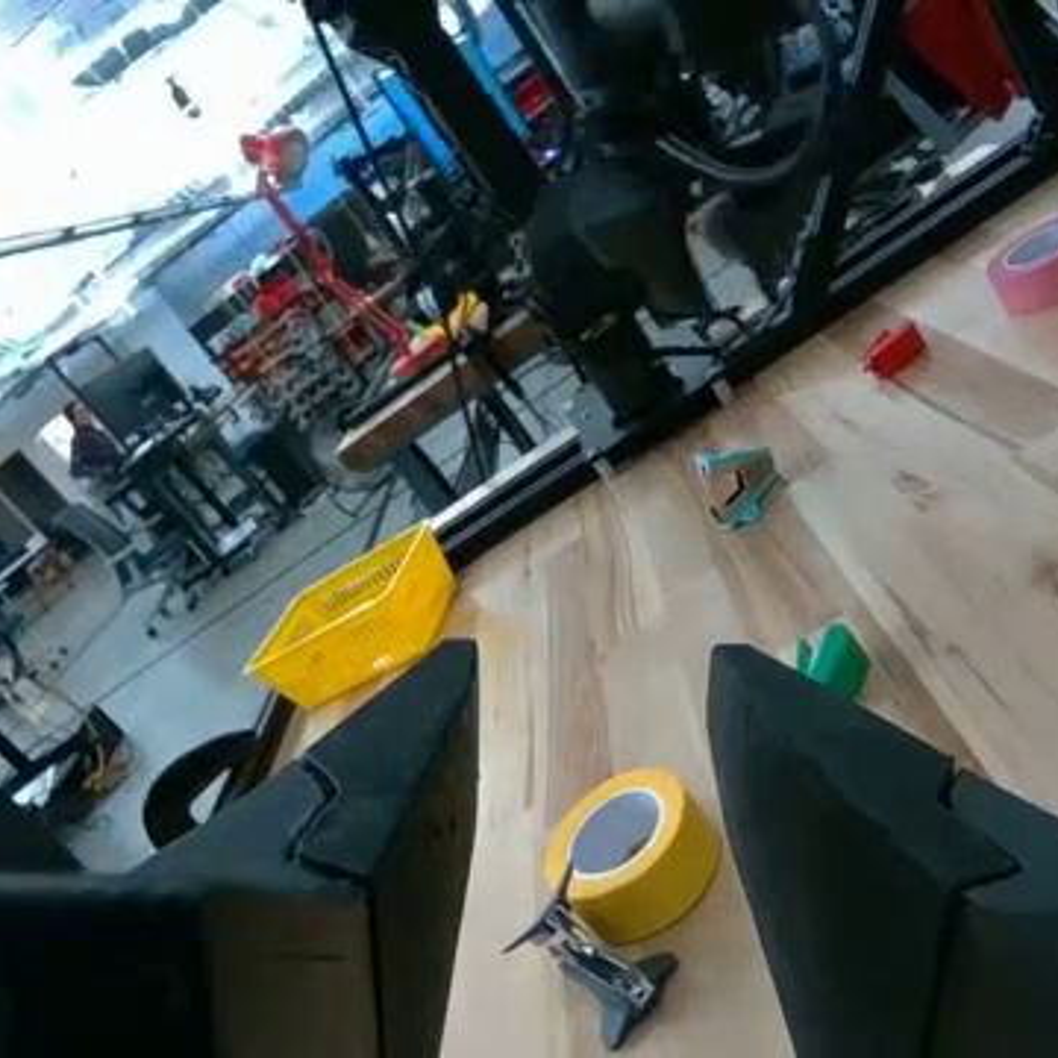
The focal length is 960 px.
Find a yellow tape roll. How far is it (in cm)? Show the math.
Location: (636, 836)
Opposite edges: (577, 912), (689, 800)
Size in the image = √((689 - 577)² + (912 - 800)²) = 158 px
True size ≈ 5.6 cm
Depth = focal length · true size / size in the image = 960 · 5.6 / 158 = 34.0 cm
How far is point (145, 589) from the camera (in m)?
4.442
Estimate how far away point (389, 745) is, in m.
0.078
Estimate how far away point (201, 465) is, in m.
4.407
